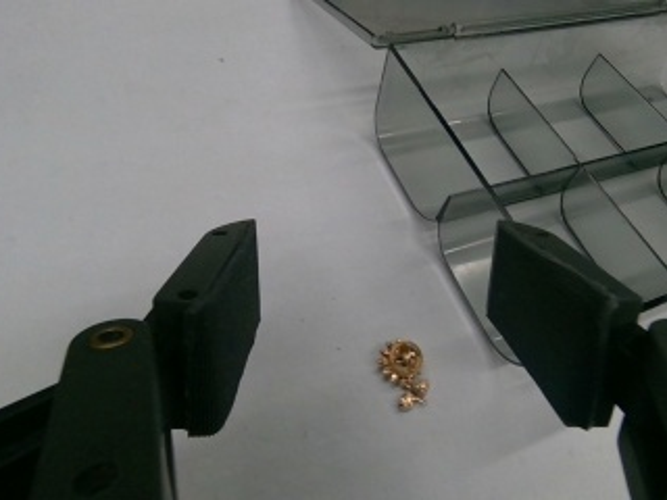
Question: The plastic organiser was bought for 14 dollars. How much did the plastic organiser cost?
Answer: The plastic organiser cost 14 dollars.

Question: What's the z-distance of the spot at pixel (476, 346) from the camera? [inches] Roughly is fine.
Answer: about 6 in

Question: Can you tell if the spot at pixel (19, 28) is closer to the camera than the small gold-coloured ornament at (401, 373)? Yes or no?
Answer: no

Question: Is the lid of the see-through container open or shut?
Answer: Open

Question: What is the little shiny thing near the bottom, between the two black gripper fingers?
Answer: A small gold-coloured ornament

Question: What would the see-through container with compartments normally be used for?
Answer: Sorting and storing small items

